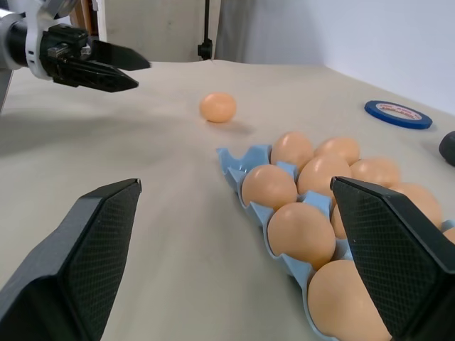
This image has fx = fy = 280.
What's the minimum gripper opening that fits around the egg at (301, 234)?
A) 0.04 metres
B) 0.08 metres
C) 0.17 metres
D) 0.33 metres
A

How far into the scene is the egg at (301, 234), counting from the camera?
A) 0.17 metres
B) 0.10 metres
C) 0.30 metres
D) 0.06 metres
A

